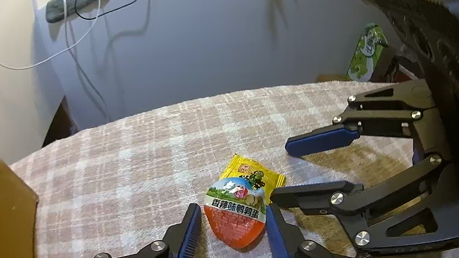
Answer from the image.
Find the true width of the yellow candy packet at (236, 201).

approximately 3.7 cm

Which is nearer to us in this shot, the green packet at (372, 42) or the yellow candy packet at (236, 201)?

the yellow candy packet

